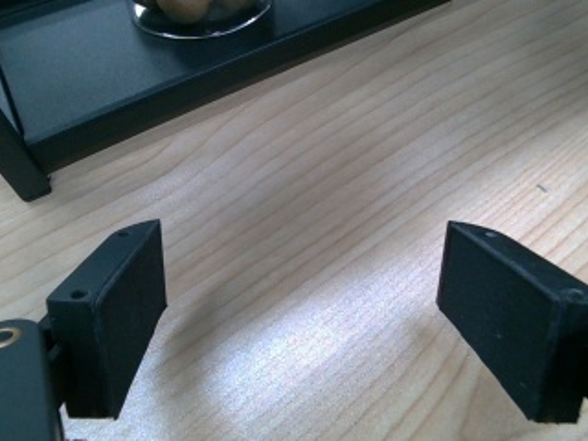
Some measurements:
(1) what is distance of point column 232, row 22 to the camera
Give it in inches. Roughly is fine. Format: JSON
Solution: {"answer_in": 6}
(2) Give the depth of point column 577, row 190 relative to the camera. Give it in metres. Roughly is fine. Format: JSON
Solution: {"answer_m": 0.14}
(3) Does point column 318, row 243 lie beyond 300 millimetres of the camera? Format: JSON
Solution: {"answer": false}
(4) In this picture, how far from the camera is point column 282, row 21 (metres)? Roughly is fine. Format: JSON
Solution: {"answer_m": 0.17}
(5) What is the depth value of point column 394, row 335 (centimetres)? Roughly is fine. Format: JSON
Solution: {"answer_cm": 11}
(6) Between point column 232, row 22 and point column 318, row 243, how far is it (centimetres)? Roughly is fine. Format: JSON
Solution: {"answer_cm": 10}
